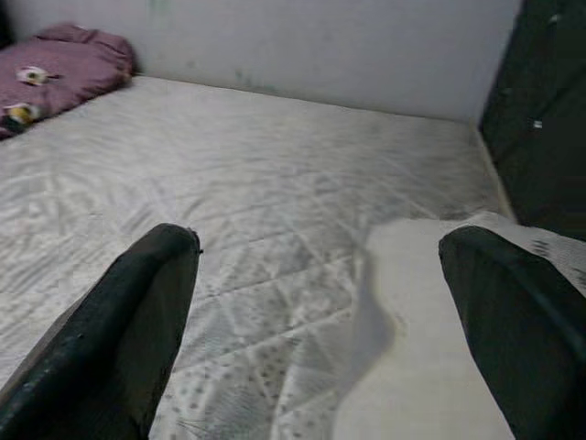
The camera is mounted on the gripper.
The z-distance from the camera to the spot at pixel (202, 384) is 450 mm.
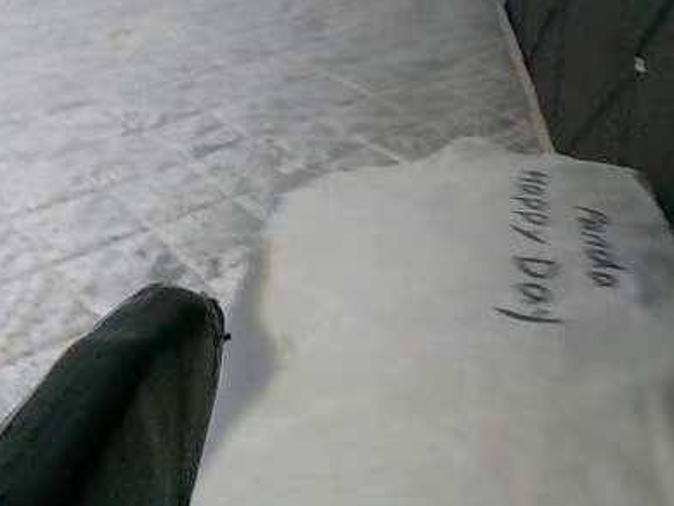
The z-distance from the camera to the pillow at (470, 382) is 322 mm.
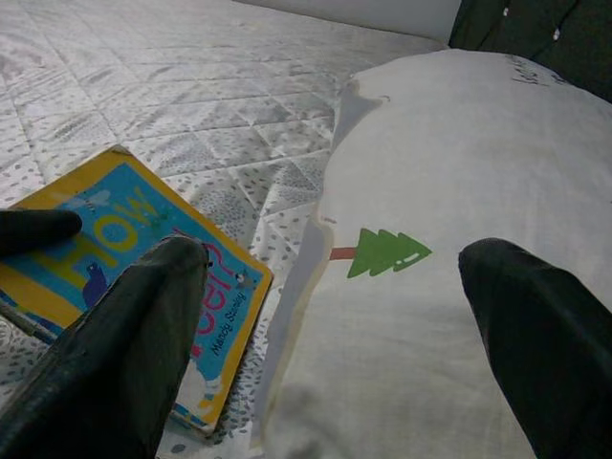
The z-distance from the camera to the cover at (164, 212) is 320 mm.
